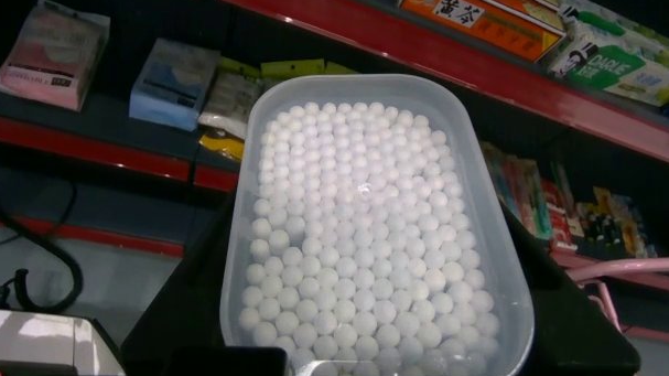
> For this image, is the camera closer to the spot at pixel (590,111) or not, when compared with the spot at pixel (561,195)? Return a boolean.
True
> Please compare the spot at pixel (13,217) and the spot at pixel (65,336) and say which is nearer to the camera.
The spot at pixel (65,336) is in front.
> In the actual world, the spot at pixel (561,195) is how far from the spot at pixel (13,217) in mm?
approx 1459 mm
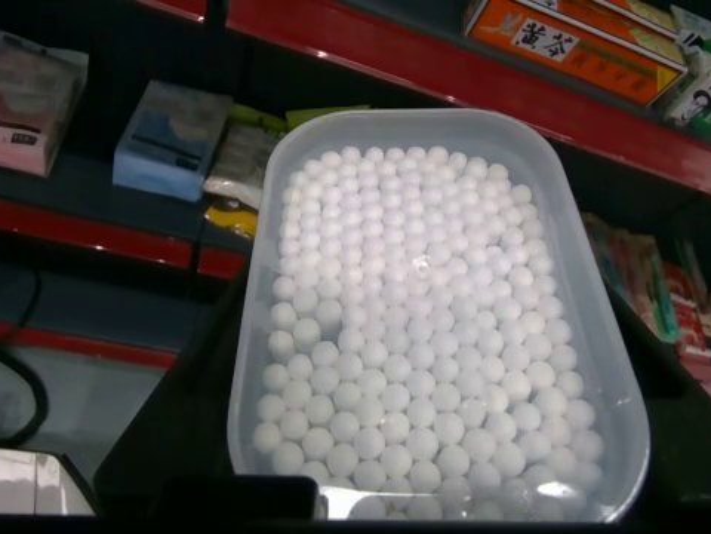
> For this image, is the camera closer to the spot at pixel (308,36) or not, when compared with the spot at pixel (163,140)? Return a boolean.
True
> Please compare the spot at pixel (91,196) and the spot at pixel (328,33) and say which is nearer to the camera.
The spot at pixel (328,33) is in front.
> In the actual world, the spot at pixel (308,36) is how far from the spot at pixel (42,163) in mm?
approx 484 mm
